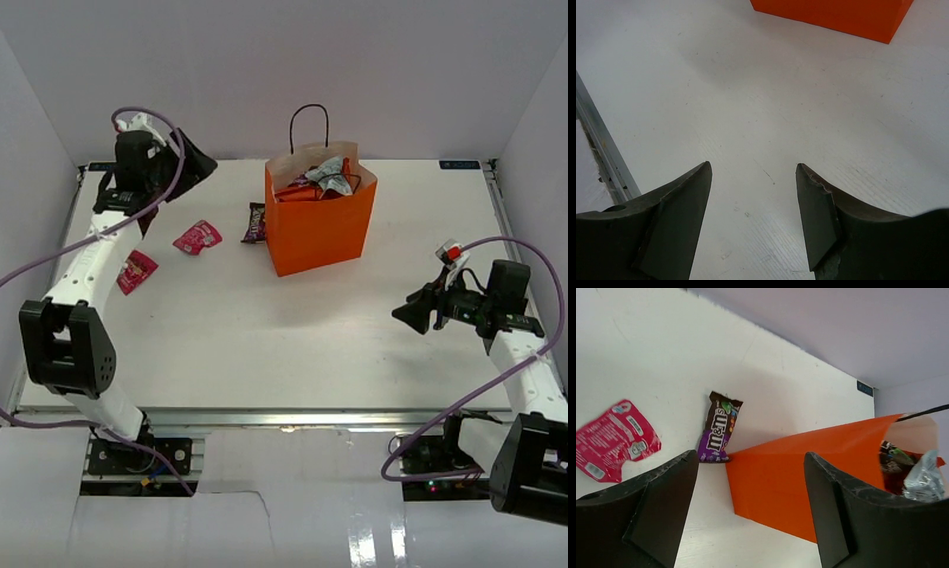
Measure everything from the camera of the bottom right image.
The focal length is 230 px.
What's the depth of the silver wrapper seen at 925,477 in this frame? A rough figure will do. Tell me briefly.
Answer:
Estimated at 276 mm.
need to line the fingers up with the silver wrapper seen at 925,477, which way, left or right? Tell me briefly.
Answer:
Right for the silver wrapper seen at 925,477.
